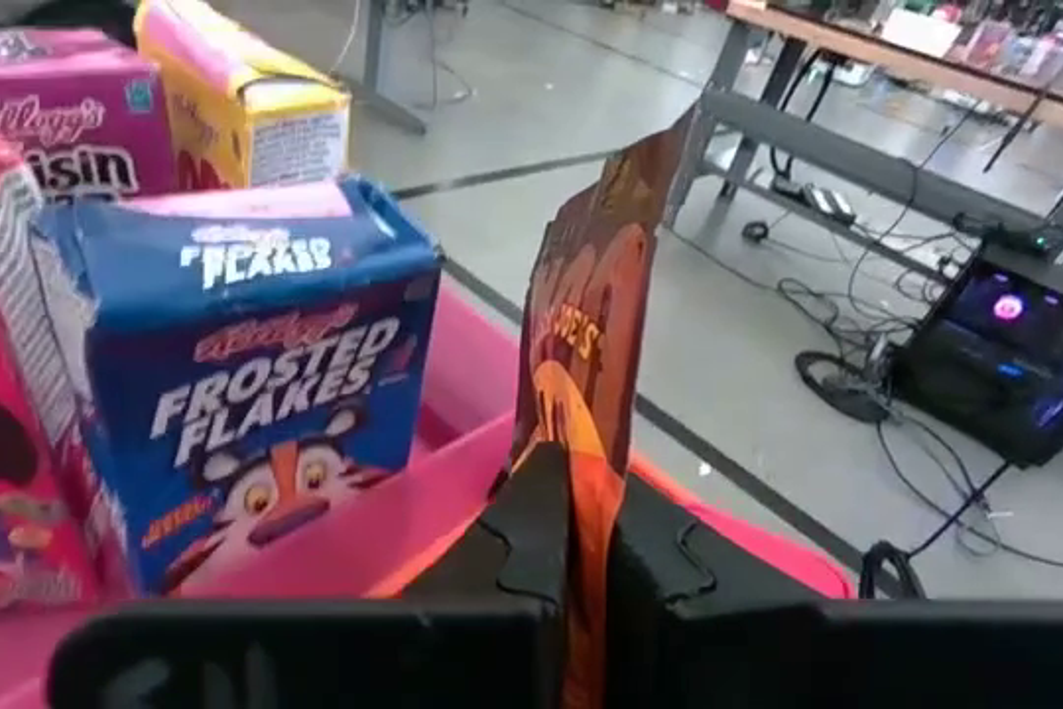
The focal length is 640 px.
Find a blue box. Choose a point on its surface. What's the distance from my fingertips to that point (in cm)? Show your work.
Where the fingertips would meet: at (561, 466), depth ≈ 10.9 cm
Blue box: at (241, 302), depth ≈ 11.5 cm
Ahead = object depth − fingertip depth = 11.5 − 10.9 = 0.6 cm
Right of the fingertips ≈ -5.7 cm
Down from the fingertips ≈ -2.8 cm
Total distance = √(ahead² + right² + down²) = √(0.6² + (-5.7)² + (-2.8)²) = 6.4 cm
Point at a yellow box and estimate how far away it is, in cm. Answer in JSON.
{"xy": [256, 107], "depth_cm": 18.4}
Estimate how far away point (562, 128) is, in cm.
313.2
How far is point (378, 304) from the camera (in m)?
0.133
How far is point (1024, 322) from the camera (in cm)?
166.5
